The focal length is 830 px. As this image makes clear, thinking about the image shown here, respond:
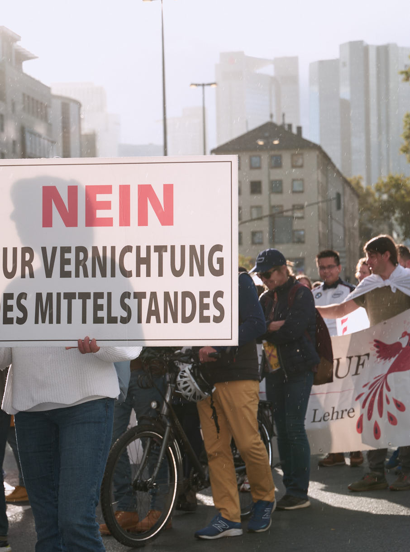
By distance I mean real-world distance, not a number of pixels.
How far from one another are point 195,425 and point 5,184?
3.46m

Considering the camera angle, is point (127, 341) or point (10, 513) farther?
point (10, 513)

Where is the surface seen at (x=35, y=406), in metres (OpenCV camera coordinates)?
(-0.69, 0.53, 3.39)

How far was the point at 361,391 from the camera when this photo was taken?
712 centimetres

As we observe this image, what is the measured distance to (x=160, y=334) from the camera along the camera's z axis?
320cm

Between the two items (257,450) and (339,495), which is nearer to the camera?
(257,450)

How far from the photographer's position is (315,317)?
6.52 meters

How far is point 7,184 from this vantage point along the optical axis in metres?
3.36

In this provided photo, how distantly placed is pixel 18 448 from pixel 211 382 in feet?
7.28

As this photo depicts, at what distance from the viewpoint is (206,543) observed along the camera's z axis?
5.31m

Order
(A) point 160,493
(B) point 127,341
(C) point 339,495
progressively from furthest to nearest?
(C) point 339,495, (A) point 160,493, (B) point 127,341

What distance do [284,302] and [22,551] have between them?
268 cm

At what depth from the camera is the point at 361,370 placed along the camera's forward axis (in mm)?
7129

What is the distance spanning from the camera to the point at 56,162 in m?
3.34

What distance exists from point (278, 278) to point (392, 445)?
1.73m

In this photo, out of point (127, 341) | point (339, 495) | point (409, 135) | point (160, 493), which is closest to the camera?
point (127, 341)

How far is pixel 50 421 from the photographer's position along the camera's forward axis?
11.3 ft

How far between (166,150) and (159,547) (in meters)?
24.1

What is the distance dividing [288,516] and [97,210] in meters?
3.53

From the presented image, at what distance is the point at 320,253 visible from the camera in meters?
9.21

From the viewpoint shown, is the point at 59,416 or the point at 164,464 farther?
the point at 164,464

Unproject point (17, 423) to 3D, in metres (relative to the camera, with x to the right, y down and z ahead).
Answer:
(-0.79, 0.62, 3.49)

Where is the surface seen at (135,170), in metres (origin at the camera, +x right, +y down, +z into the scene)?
(-0.28, -0.43, 3.34)
